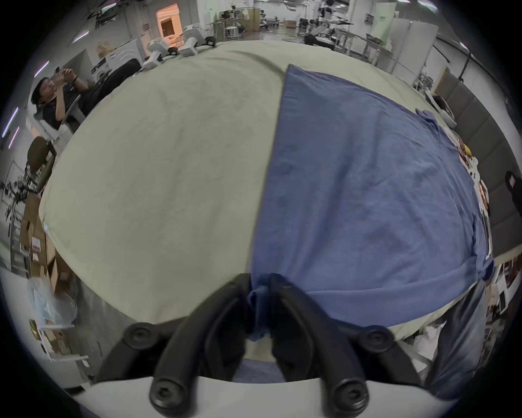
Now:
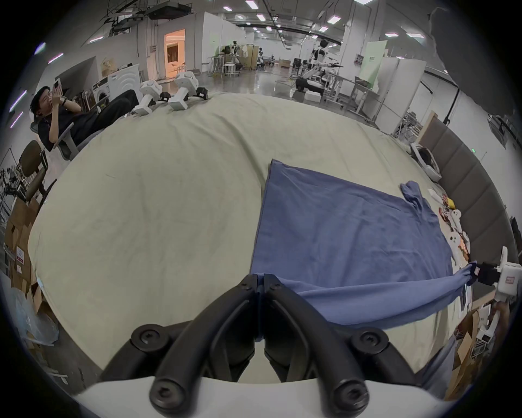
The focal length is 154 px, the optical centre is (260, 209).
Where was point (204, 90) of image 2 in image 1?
[212, 38]
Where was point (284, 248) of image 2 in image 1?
[314, 109]
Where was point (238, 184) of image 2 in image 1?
[261, 76]
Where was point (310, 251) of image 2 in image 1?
[340, 115]
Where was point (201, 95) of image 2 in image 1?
[210, 43]
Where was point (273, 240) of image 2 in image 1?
[301, 103]
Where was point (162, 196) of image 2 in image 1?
[185, 91]
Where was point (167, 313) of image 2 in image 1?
[181, 165]
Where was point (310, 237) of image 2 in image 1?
[338, 108]
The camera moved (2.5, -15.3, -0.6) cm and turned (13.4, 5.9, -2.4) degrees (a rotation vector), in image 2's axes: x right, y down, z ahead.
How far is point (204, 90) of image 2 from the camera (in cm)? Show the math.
Same point in image 1: (212, 38)
Lens distortion: too large to triangulate
Depth by eye ≈ 59.1 cm
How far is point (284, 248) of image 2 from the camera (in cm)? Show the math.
Same point in image 1: (314, 109)
Lens distortion: too large to triangulate
Depth by eye ≈ 22.6 cm
